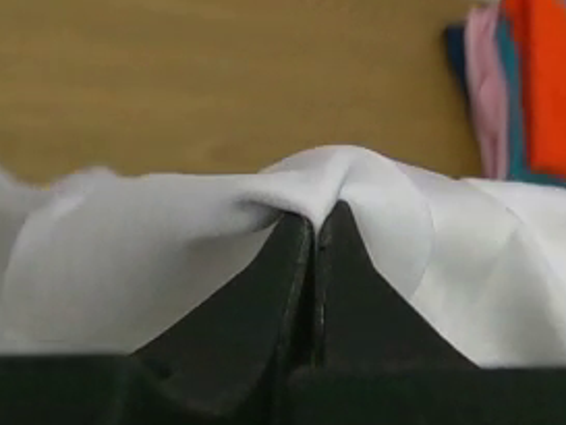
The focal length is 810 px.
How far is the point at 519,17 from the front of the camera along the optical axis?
73.9 centimetres

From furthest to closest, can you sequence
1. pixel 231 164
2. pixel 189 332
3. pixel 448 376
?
1. pixel 231 164
2. pixel 189 332
3. pixel 448 376

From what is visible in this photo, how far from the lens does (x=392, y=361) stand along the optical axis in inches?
3.10

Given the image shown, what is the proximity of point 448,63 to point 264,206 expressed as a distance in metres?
0.730

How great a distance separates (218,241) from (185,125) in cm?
47.2

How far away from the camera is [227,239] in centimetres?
15.3

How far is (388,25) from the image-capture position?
0.813m

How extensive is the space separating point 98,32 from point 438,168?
327mm

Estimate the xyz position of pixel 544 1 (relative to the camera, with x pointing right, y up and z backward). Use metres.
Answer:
(0.250, 0.201, -0.742)

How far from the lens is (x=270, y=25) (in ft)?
2.360

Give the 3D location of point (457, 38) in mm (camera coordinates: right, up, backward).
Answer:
(177, 177, -803)

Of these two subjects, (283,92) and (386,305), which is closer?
(386,305)

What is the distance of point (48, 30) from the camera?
0.594 metres

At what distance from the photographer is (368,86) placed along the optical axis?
751 millimetres

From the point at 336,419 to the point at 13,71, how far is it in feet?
1.873

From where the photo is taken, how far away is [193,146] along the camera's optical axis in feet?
2.012

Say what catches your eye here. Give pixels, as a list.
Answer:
- cloth (554, 266)

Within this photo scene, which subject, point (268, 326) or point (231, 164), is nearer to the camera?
point (268, 326)
